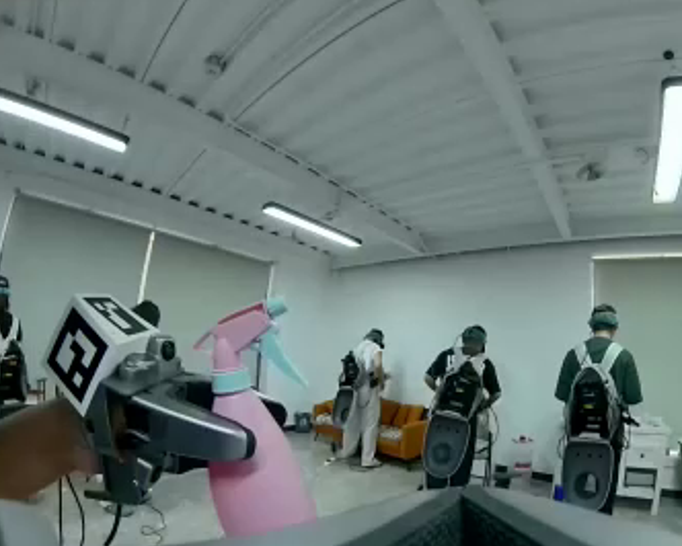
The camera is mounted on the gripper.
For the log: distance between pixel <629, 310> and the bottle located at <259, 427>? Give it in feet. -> 11.3 ft
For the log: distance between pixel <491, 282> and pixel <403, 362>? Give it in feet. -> 5.1 ft
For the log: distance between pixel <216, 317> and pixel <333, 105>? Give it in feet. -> 10.7 ft
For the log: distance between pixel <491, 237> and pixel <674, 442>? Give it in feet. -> 9.8 ft
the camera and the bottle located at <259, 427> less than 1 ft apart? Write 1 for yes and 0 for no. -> 1
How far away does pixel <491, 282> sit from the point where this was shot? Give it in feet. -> 10.8 ft
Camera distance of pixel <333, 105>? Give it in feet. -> 6.7 ft
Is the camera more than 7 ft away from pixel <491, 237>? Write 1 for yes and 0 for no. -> 1
